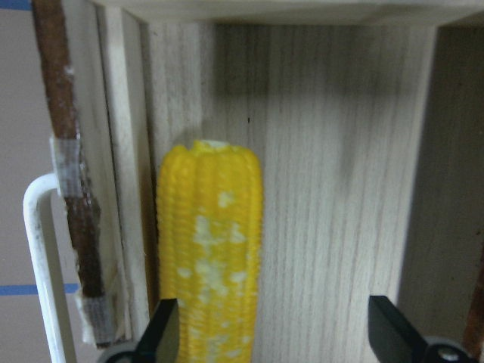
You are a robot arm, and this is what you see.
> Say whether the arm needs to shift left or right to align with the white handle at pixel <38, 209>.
left
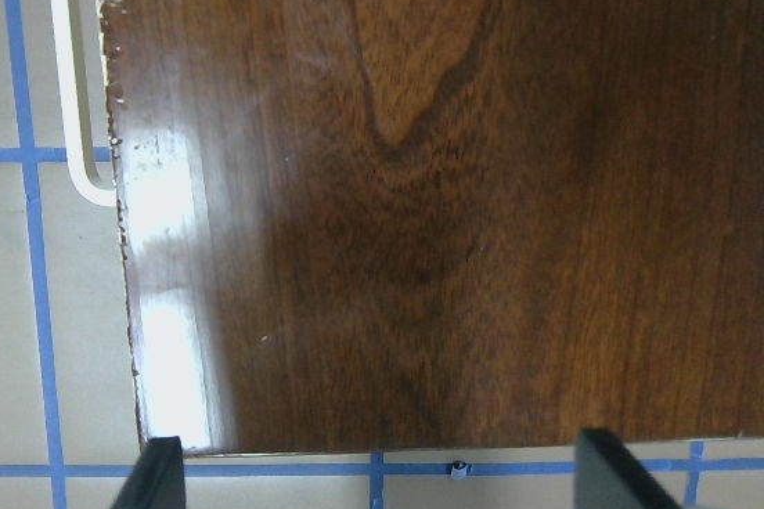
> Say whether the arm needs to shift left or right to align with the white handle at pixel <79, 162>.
left
